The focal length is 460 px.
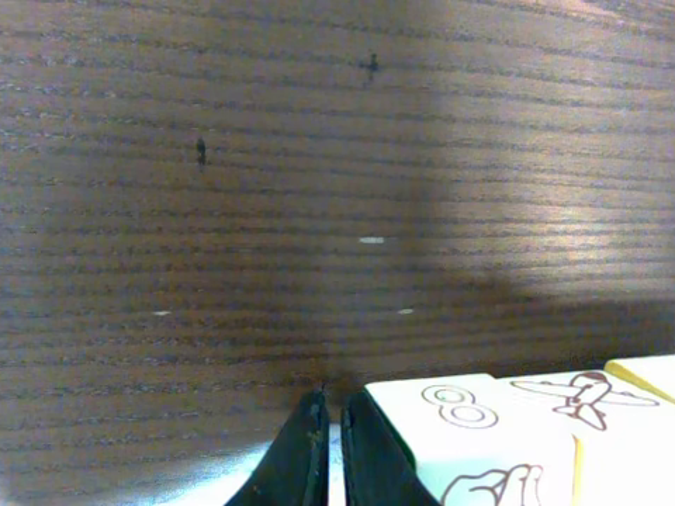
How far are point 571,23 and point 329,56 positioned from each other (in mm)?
59

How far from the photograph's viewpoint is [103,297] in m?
0.085

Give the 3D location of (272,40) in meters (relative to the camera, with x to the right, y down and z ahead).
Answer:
(-0.013, -0.041, 0.088)

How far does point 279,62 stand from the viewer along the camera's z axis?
8.9 cm

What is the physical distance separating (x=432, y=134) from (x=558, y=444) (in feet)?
0.216

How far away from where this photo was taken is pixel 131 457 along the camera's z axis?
9.0 centimetres

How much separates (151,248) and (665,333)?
132 mm

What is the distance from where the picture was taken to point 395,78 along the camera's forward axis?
95 mm

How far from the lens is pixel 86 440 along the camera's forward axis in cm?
8.7

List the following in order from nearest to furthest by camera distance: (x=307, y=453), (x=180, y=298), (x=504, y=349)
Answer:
(x=307, y=453), (x=180, y=298), (x=504, y=349)

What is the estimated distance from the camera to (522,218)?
4.22 inches

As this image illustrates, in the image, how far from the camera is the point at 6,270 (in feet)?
0.265

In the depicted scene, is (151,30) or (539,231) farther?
(539,231)

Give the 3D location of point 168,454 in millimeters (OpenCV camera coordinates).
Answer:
(-34, 41, 92)

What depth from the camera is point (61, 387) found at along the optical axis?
0.085 m

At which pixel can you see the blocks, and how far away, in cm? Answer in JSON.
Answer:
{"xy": [474, 436], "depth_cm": 8.2}

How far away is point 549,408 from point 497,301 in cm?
2.6
